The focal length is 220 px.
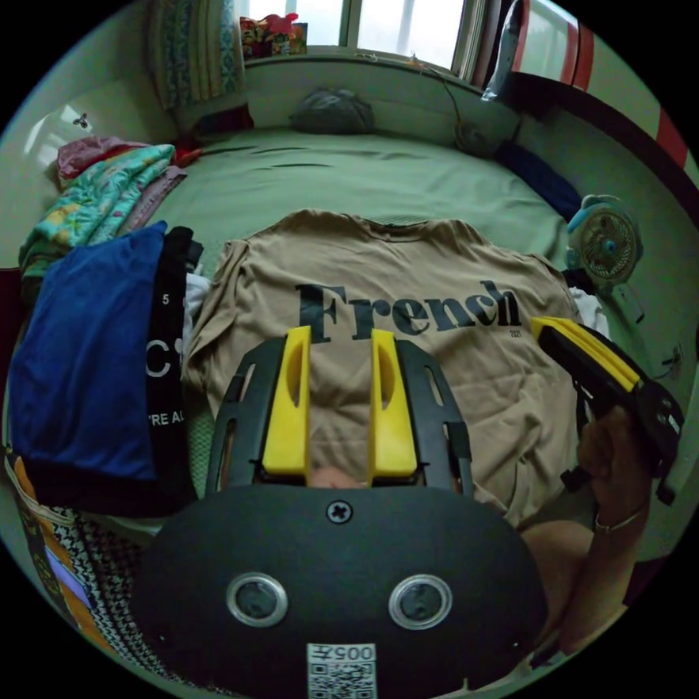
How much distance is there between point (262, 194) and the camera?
0.625 meters

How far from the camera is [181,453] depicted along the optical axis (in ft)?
0.909

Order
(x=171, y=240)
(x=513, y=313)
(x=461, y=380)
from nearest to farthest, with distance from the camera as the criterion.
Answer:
(x=171, y=240) → (x=461, y=380) → (x=513, y=313)

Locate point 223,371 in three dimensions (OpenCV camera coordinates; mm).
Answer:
(-212, 37, 336)

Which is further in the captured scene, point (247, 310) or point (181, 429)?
point (247, 310)

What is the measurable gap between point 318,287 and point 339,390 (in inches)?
8.39

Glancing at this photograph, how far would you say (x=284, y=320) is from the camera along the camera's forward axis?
0.401 metres

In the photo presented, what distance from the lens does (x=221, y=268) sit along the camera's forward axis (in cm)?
38.9

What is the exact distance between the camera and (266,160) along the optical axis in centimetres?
79.1

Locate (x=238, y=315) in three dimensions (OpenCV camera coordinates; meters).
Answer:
(-0.211, -0.065, 0.387)

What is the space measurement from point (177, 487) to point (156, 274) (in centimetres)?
34.6

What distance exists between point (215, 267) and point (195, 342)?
0.238 meters

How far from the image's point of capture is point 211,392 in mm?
317

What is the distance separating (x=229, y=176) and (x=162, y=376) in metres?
0.946

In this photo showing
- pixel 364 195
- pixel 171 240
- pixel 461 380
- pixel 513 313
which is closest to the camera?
pixel 171 240

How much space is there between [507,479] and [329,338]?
44.3 cm

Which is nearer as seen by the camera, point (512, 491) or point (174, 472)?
point (174, 472)

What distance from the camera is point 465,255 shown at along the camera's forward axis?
0.557 m

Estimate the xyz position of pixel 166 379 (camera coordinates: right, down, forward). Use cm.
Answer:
(-28.5, 4.8, 27.3)

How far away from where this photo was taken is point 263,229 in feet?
1.620

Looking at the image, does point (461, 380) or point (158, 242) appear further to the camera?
point (461, 380)

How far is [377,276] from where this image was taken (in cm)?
48.0

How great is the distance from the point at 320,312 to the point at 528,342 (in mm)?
499
